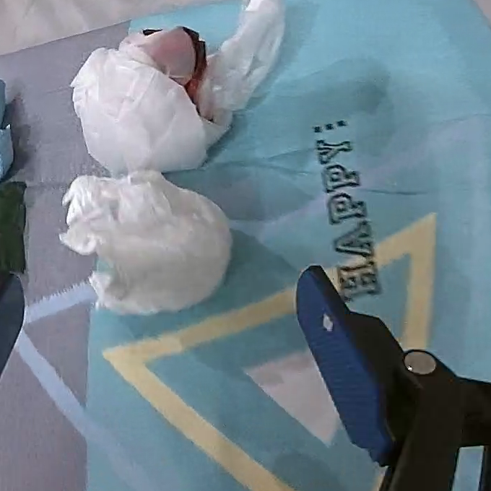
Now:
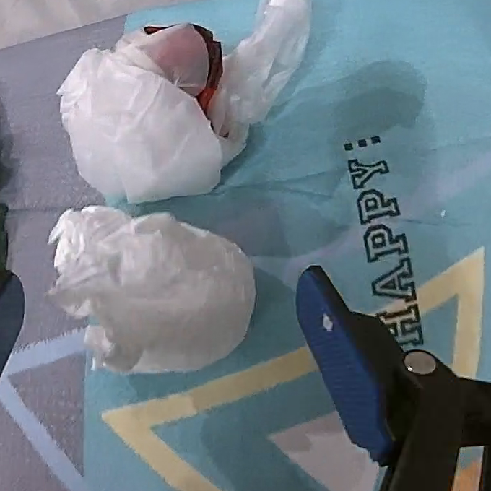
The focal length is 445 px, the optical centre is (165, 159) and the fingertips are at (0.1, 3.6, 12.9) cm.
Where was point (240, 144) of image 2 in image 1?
[223, 127]
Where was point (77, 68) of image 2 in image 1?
[87, 64]
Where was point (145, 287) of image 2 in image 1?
[141, 247]
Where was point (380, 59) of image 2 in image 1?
[349, 56]
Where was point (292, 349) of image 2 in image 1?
[267, 296]
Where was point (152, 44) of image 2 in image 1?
[148, 43]
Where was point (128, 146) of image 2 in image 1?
[128, 125]
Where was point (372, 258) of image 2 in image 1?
[335, 221]
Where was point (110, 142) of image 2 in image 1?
[114, 122]
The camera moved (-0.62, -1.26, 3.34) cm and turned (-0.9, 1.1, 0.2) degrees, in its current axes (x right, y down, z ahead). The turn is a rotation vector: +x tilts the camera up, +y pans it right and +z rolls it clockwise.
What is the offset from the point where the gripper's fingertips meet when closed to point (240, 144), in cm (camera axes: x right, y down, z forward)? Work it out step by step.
Match in image 1: (223, 127)
Lens distortion: small
Without the rotation = (223, 127) rotated by (0.9, -1.1, -0.2) degrees = (214, 120)
Disparity in x = 214 - 240 = -26 px
Pixels from centre = 214 - 165 = 49 px
Depth = (focal length * move right - pixels from centre * move ahead) / disparity = (445 * (-0.62) - 49 * 3.34) / (-26) = (-275.9 - 163.66) / (-26) = -439.56 / (-26) = 16.9 cm
Right of the camera = (x - centre x) * depth / focal length = (240 - 165) * 16.9 / 445 = 2.8 cm
Down from the camera = (y - centre y) * depth / focal length = (144 - 159) * 16.9 / 445 = -0.6 cm
Offset = (right, down, depth) - fingertips = (2.8, -0.6, 16.9) - (0.1, 3.6, 12.9) = (2.7, -4.2, 4.0) cm
If I closed now, would that point be between the fingertips? no
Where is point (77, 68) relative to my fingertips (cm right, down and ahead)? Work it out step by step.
Match in image 1: (87, 64)
Lens distortion: too large to triangulate
Estimated depth ~ 18.0 cm
Right of the camera ~ -3.7 cm
Down from the camera ~ -3.8 cm
Offset = (right, down, depth) - fingertips = (-3.7, -3.8, 18.0) - (0.1, 3.6, 12.9) = (-3.8, -7.4, 5.1) cm
If I closed now, would that point be between the fingertips? no
